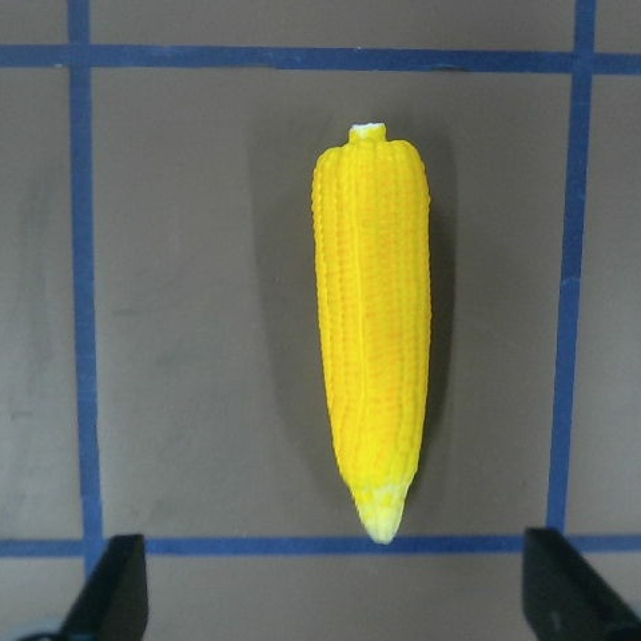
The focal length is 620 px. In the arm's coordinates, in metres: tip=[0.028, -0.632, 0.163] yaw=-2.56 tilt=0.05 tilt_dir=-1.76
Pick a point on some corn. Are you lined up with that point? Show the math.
Corn: pixel (369, 187)
Where the gripper would land: (299, 419)
Offset right in the picture: about 0.027 m
Offset up in the picture: about 0.105 m
Picture right, in the arm's axes = (cos(yaw), sin(yaw)) = (cos(-2.56), sin(-2.56)) = (-0.836, -0.549)
Picture up, in the arm's axes = (-sin(yaw), cos(yaw)) = (0.549, -0.836)
Move = offset right * picture right + offset up * picture up = 0.027 * (-0.836, -0.549) + 0.105 * (0.549, -0.836) = (0.035, -0.103) m
New position = tip + move = (0.028, -0.632) + (0.035, -0.103) = (0.063, -0.735) m
Distance to move = sqrt(0.035^2 + (-0.103)^2) = 0.109 m
Lined up (within 0.02 m)? 0.109 >= 0.02, so no
